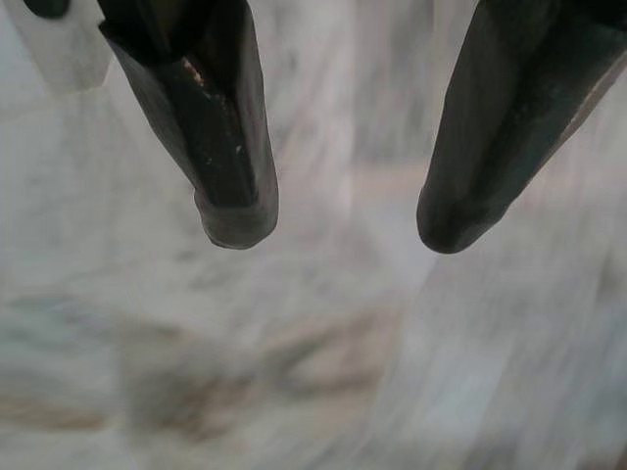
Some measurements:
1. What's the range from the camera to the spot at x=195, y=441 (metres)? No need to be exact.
0.99 m
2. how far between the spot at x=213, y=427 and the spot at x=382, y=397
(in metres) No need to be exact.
0.43 m
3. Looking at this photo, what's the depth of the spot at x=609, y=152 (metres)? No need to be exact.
0.76 m
